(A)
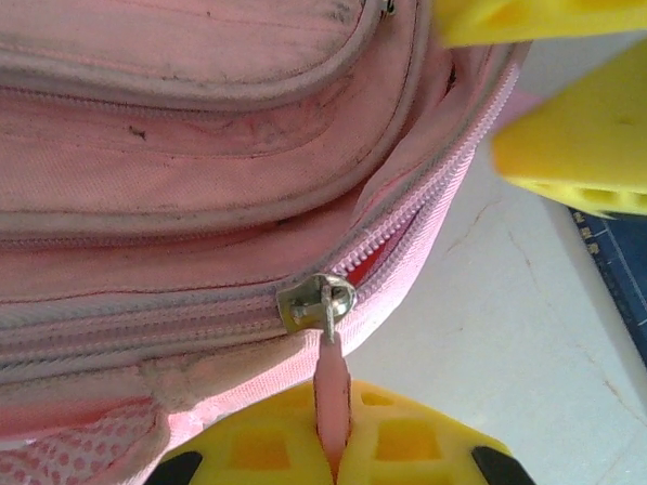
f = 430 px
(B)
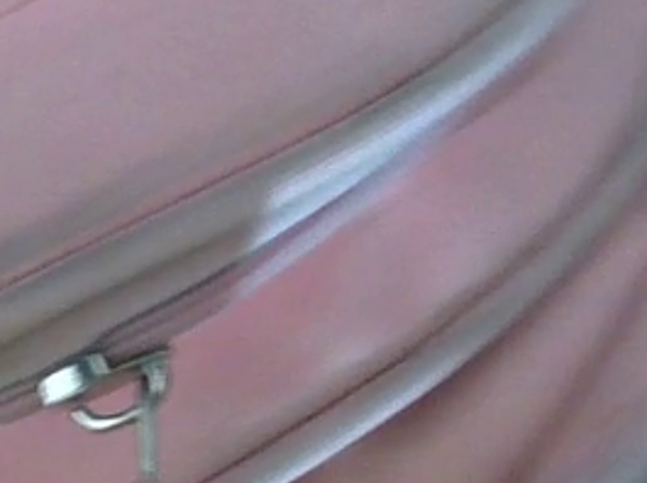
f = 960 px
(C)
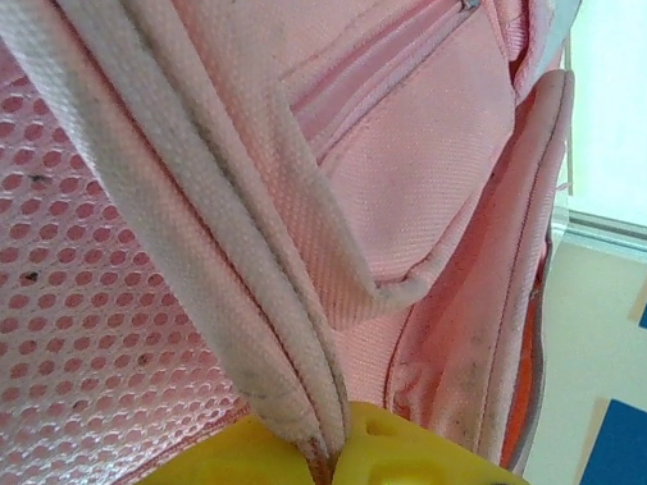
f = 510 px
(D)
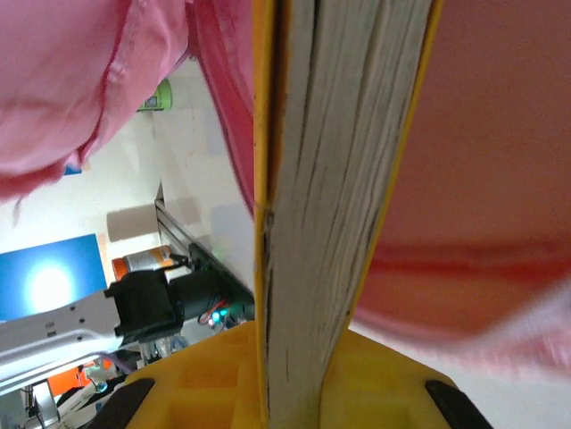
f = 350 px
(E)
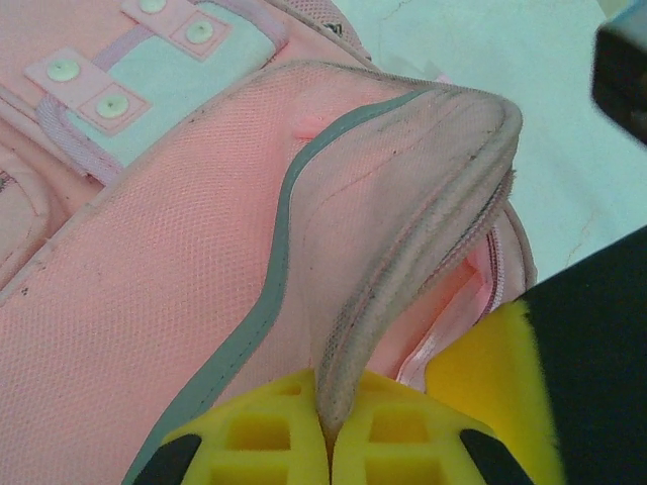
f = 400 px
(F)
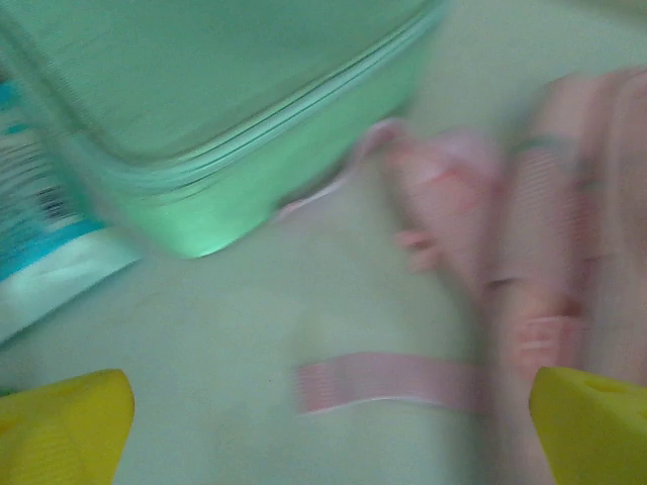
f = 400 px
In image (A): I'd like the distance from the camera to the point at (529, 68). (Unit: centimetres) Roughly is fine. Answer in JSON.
{"answer_cm": 23}
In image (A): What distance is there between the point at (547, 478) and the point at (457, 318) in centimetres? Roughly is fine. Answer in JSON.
{"answer_cm": 8}
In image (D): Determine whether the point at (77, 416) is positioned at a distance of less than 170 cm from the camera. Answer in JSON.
{"answer": true}
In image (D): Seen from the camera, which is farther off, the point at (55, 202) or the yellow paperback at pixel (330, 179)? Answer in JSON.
{"answer": "point at (55, 202)"}
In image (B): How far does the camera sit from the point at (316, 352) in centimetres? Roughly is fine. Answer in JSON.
{"answer_cm": 16}
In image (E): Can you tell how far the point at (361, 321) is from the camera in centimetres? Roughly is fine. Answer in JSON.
{"answer_cm": 7}
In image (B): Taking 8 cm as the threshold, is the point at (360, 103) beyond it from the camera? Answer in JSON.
{"answer": true}
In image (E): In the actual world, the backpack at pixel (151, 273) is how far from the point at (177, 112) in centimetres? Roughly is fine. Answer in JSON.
{"answer_cm": 9}
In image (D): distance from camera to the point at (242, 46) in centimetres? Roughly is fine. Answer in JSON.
{"answer_cm": 25}
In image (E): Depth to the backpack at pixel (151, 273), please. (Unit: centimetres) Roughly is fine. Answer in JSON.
{"answer_cm": 14}
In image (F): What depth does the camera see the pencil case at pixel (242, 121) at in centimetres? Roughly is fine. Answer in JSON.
{"answer_cm": 18}
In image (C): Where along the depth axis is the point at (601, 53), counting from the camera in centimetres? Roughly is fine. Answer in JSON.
{"answer_cm": 51}
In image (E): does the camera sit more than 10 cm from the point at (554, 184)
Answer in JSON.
{"answer": true}
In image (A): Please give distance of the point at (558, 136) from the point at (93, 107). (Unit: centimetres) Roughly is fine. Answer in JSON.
{"answer_cm": 15}
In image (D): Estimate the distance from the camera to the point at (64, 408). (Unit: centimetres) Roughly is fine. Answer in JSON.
{"answer_cm": 110}
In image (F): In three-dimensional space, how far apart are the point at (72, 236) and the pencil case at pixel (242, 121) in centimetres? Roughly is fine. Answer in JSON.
{"answer_cm": 13}
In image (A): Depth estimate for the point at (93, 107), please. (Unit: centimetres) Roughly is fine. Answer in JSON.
{"answer_cm": 15}
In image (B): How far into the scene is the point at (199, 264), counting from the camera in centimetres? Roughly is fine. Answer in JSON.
{"answer_cm": 15}
